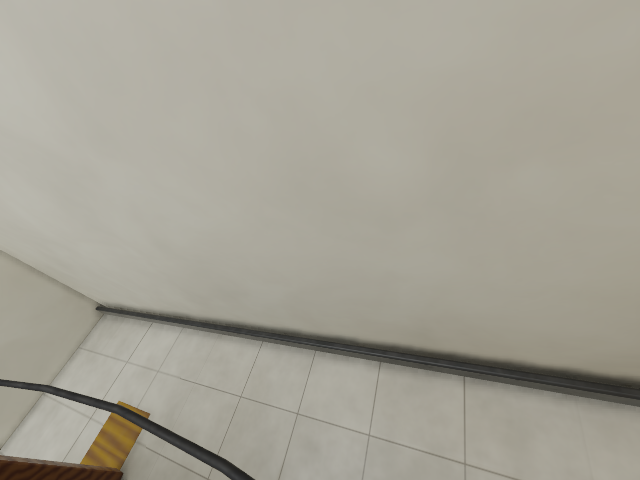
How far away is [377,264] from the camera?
70.4 centimetres

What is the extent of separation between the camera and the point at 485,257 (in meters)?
0.577

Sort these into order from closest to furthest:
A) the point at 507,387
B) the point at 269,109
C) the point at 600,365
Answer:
1. the point at 269,109
2. the point at 600,365
3. the point at 507,387

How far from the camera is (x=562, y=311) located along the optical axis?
2.115 ft

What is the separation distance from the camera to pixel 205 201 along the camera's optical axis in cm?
69.9

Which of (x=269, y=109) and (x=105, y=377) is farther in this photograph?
(x=105, y=377)

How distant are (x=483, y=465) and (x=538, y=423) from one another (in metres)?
0.209

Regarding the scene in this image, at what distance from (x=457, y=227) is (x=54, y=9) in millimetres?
726

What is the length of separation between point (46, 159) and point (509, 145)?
40.99 inches

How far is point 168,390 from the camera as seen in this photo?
1466 mm

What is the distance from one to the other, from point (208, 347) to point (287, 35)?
1.554 metres

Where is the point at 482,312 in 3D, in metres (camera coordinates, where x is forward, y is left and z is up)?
(0.742, -0.419, -0.187)

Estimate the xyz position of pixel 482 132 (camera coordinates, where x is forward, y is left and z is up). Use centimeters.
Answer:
(38.7, -21.9, 14.5)

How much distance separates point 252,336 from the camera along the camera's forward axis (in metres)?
1.404

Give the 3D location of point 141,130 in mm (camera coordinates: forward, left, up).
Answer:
(568, 353, 216)

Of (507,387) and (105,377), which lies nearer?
(507,387)

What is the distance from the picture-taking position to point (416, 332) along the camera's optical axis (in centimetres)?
95.2

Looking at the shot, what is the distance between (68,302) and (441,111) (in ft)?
8.191

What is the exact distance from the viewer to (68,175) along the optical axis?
0.785 meters

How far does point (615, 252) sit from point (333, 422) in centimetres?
100.1

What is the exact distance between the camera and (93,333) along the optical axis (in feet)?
6.651

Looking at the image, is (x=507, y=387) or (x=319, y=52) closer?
(x=319, y=52)

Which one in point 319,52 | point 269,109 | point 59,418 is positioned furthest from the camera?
point 59,418
